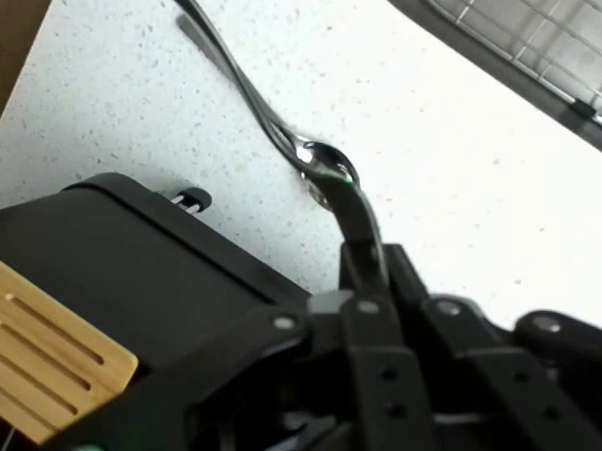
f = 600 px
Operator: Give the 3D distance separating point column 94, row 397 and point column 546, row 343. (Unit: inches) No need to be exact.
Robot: 7
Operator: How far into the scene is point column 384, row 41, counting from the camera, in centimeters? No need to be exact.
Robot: 36
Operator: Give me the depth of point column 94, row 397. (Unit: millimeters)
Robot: 225
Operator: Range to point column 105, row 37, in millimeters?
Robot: 390
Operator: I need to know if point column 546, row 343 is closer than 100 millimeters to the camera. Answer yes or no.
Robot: no
